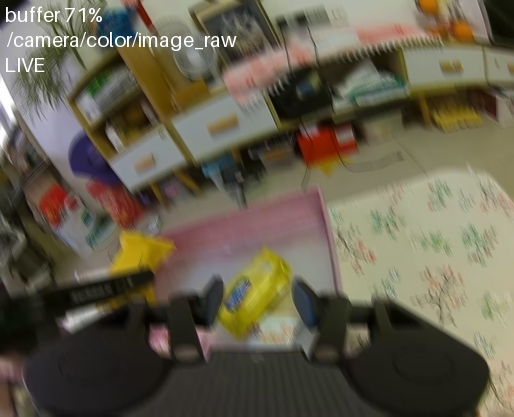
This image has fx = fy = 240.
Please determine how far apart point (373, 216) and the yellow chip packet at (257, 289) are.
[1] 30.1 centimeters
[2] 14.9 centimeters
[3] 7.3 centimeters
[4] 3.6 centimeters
2
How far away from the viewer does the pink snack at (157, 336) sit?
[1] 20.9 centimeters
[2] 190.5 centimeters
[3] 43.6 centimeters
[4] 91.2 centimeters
1
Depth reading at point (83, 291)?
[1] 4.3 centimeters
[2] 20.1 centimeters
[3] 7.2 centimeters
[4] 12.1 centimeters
4
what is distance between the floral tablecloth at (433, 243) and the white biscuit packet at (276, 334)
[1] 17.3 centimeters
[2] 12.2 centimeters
1
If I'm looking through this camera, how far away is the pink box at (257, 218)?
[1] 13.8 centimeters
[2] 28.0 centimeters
2
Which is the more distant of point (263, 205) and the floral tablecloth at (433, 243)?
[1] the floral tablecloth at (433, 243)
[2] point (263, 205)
2
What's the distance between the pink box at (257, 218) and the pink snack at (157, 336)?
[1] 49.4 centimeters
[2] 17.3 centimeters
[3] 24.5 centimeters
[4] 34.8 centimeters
2
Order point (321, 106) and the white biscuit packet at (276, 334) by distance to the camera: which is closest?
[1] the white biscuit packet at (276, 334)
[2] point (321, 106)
1
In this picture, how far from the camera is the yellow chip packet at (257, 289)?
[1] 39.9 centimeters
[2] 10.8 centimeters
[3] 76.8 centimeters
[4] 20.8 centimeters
4
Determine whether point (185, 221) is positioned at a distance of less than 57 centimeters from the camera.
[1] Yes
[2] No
2
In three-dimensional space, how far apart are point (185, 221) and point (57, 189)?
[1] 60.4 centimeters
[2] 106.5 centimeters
2
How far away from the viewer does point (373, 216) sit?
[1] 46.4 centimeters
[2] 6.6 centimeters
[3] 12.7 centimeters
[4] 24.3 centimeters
4
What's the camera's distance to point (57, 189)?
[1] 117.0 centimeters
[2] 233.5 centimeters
1
